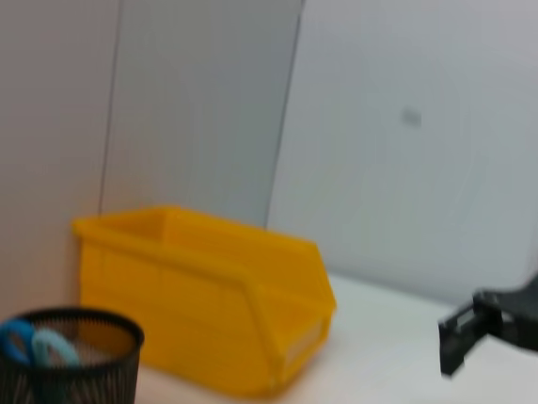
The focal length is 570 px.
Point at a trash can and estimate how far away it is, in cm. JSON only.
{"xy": [208, 295], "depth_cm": 46.8}
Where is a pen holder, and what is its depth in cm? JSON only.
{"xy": [66, 379], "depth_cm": 29.8}
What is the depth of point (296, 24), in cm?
86.0
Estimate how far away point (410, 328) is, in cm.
71.1
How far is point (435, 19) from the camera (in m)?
0.81
